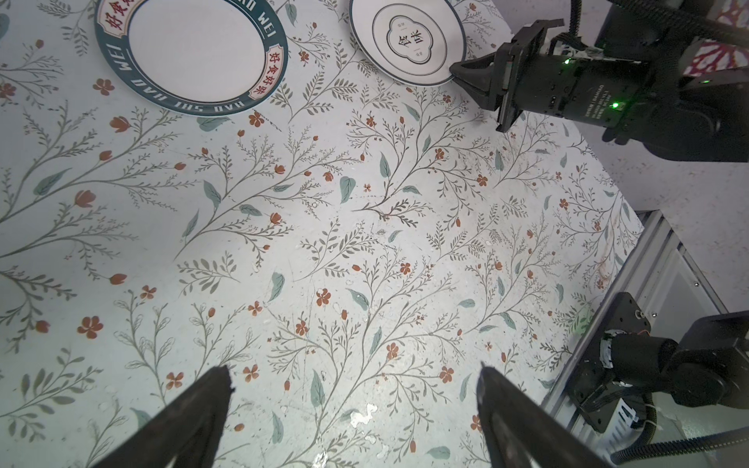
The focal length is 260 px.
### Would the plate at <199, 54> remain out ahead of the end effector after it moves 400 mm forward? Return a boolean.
False

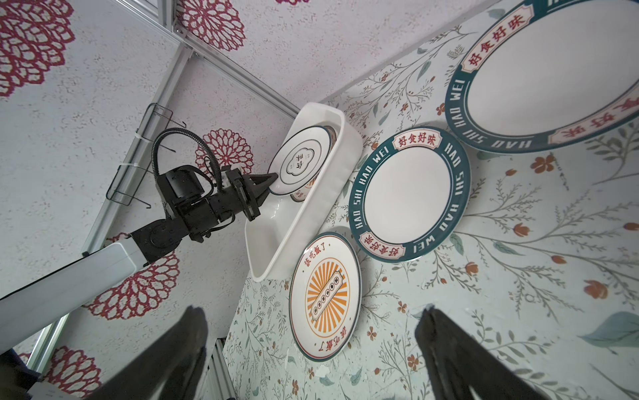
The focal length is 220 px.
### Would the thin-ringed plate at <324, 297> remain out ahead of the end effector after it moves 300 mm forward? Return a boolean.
False

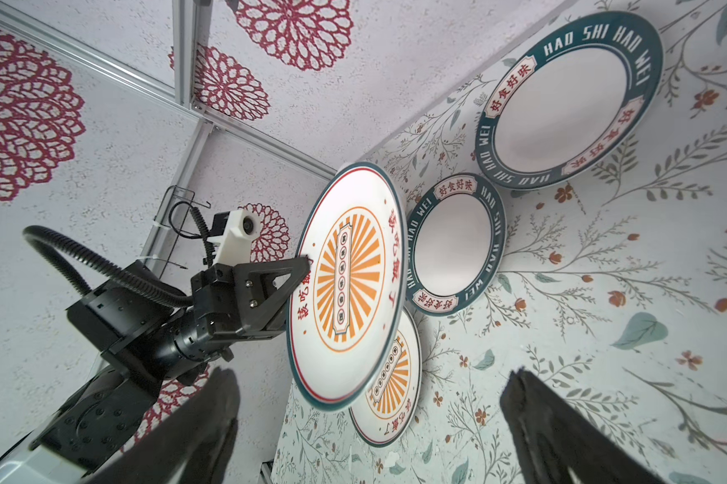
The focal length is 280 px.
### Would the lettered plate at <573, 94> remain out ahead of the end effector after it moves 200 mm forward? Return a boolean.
True

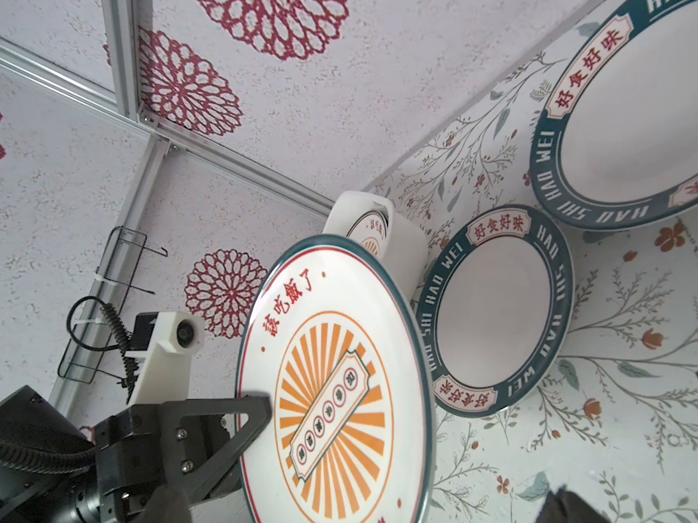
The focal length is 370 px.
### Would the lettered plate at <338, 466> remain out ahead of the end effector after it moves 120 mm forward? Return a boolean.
False

